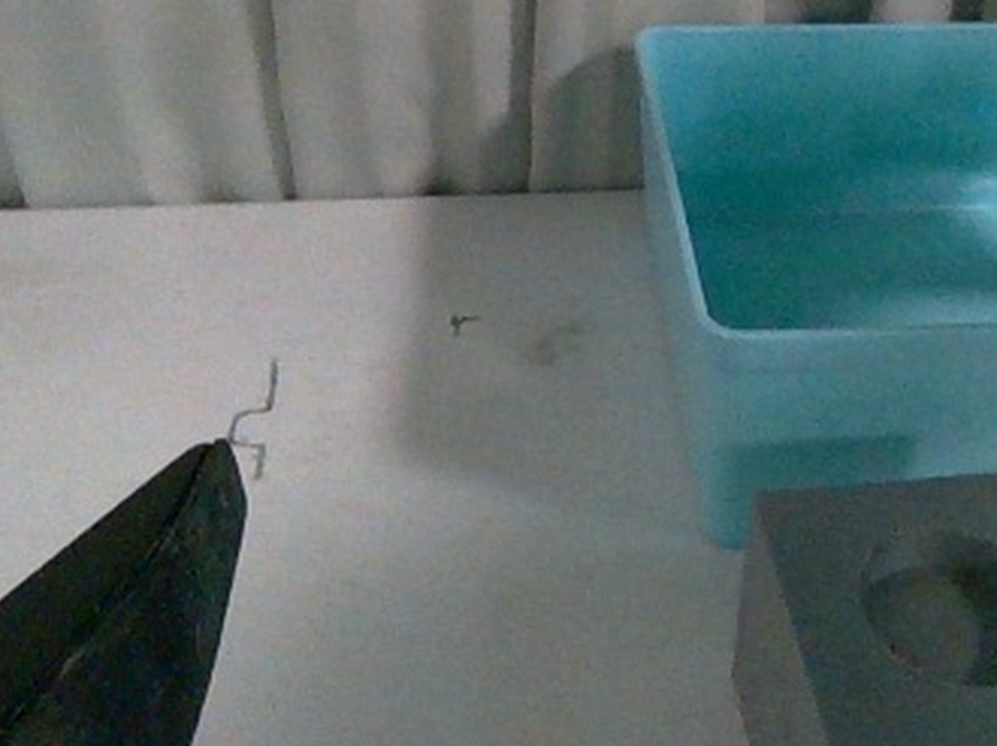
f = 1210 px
**Break down the path from the hand to the recessed cube at pixel (971, 726) into its three gripper-frame parts.
a. 7.8cm to the right, 17.4cm up, 10.2cm forward
b. 7.8cm to the left, 17.4cm up, 10.2cm forward
c. 7.8cm to the right, 17.4cm down, 10.2cm forward
d. 7.8cm to the left, 17.4cm down, 10.2cm forward**
c.

